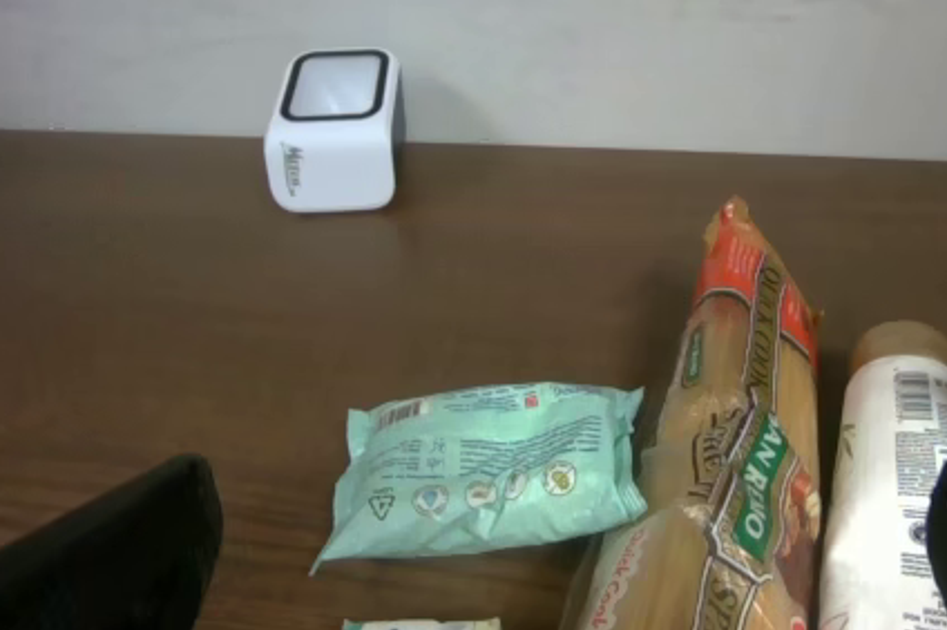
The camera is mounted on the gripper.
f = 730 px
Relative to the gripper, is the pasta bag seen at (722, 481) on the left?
no
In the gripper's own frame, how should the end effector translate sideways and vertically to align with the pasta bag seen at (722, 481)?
50mm to the right and 104mm down
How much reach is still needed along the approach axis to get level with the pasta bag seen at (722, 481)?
approximately 112mm
